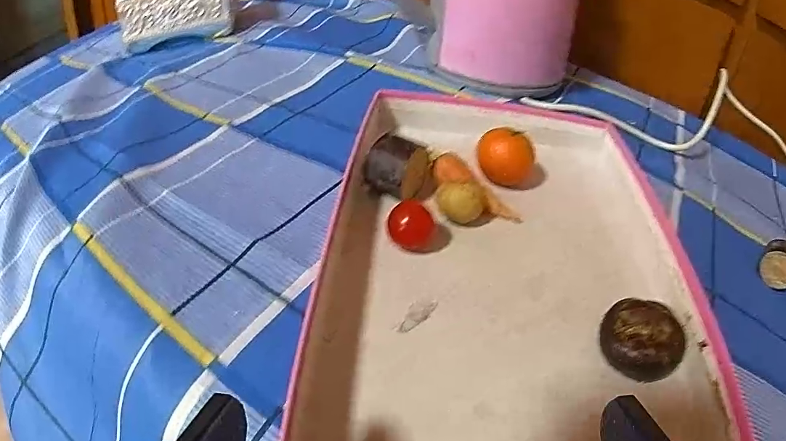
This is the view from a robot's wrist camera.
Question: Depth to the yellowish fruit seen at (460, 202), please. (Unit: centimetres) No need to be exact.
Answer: Depth: 25 centimetres.

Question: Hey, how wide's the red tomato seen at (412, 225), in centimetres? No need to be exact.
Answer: Maybe 3 centimetres.

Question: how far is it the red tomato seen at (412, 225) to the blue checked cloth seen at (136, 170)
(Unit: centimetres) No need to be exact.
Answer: The distance is about 22 centimetres.

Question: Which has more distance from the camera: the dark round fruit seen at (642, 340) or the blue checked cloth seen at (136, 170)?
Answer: It would be the blue checked cloth.

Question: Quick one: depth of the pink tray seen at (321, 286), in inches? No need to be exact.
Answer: Maybe 7 inches.

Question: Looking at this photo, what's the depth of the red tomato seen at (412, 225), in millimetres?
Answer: I'd say 229 millimetres.

